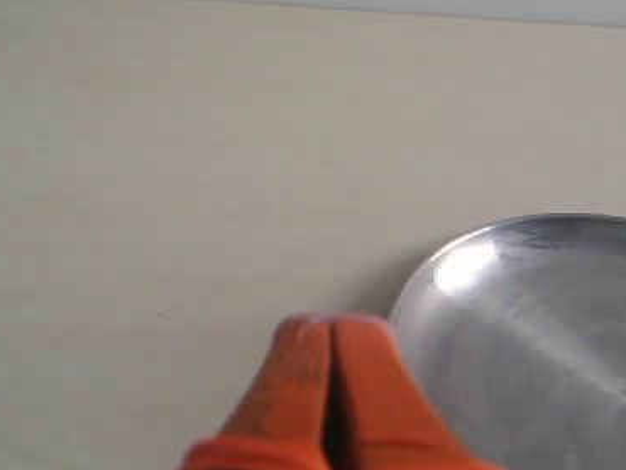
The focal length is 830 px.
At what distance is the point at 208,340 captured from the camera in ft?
1.228

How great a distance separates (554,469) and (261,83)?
324 millimetres

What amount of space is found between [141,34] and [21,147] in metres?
0.164

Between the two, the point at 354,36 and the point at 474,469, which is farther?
the point at 354,36

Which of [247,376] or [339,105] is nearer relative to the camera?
[247,376]

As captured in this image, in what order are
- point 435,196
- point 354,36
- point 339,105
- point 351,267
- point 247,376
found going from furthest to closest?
point 354,36
point 339,105
point 435,196
point 351,267
point 247,376

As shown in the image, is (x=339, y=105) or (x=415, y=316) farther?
(x=339, y=105)

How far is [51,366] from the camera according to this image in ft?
1.166

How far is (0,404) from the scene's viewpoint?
338 mm

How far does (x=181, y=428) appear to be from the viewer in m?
0.337

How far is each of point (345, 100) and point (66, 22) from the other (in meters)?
0.218

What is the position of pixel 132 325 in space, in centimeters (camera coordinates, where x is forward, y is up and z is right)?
(37.7, -4.0, -8.0)

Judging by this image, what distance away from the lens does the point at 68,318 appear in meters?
0.376

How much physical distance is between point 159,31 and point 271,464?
567mm

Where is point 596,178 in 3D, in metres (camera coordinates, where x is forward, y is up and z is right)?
(0.508, 0.035, 0.174)

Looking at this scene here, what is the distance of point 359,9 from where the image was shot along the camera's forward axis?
2.210 ft

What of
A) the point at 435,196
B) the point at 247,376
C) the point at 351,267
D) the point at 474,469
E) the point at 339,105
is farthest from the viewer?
the point at 339,105

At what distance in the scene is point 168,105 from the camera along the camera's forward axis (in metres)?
0.527

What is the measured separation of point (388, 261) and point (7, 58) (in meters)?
0.303

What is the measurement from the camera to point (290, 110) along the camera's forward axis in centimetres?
53.6

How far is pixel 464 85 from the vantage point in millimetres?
590

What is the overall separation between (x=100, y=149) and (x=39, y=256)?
9.6cm

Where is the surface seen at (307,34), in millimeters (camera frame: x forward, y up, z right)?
(629, 154, -5)
